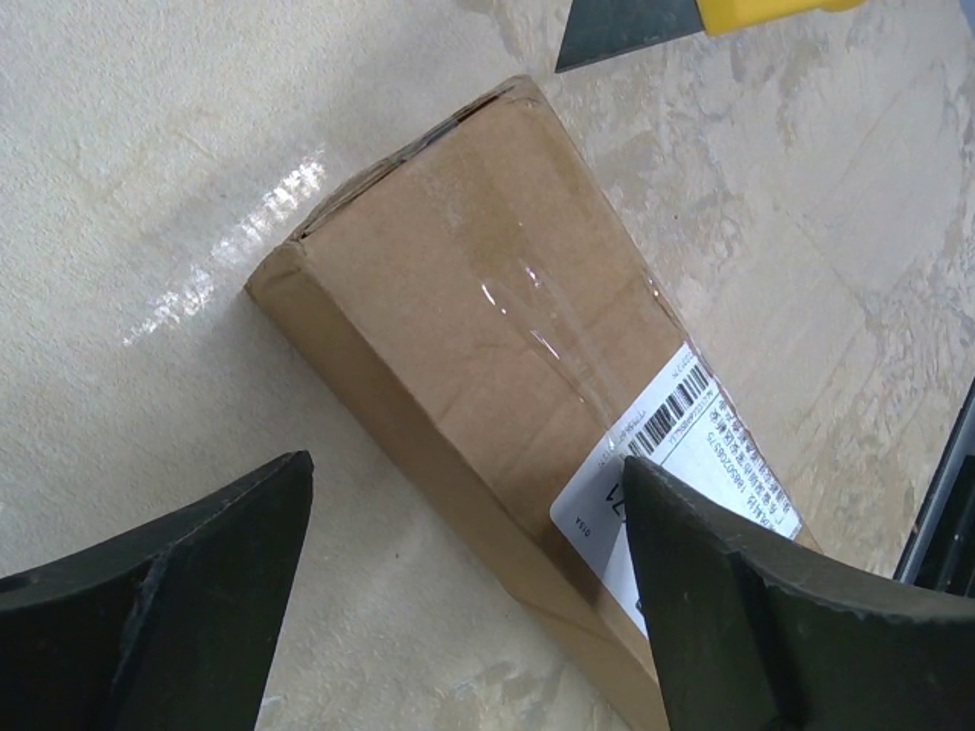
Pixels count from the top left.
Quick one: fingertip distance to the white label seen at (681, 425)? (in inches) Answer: 2.4 in.
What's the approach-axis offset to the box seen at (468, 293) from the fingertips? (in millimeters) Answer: 17 mm.
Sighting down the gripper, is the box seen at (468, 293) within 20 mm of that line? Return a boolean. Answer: False
